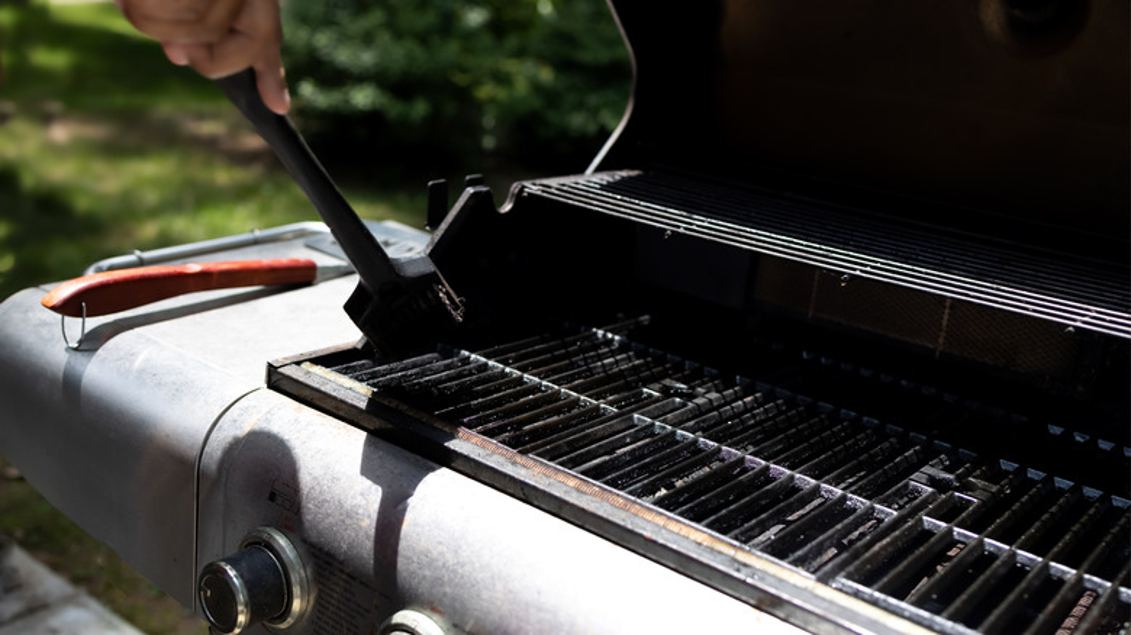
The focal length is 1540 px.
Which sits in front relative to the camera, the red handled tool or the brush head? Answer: brush head
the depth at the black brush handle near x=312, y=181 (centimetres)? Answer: 90.6
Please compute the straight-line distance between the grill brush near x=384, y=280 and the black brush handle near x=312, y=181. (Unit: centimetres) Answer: 8.9
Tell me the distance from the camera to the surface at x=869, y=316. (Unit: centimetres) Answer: 109.1
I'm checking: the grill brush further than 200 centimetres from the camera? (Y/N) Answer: N
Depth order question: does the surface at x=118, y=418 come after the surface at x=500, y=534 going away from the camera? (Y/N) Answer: Y
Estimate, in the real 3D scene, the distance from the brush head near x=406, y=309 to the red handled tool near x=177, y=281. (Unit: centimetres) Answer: 26.4
